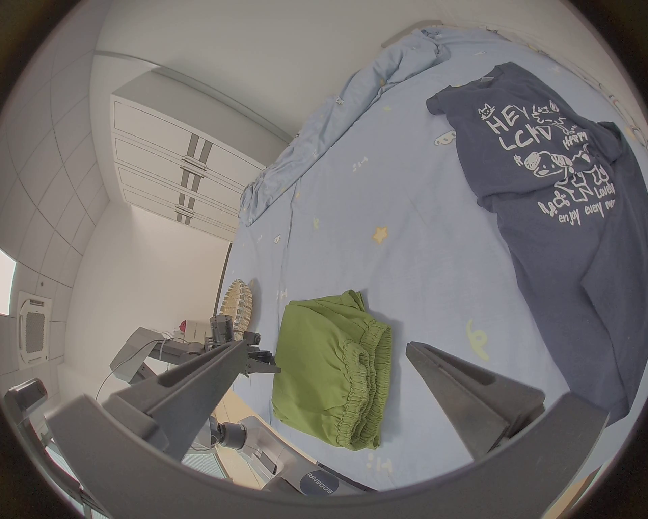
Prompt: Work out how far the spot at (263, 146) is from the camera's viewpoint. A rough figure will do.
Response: 131 centimeters

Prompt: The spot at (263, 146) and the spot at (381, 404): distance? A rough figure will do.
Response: 173 centimeters

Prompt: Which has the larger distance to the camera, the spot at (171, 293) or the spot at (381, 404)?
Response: the spot at (171, 293)

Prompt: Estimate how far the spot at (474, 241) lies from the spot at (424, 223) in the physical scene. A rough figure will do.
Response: 8 centimeters

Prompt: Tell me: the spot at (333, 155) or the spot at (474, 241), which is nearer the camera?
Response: the spot at (474, 241)

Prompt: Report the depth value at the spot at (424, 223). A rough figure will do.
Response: 25 centimeters

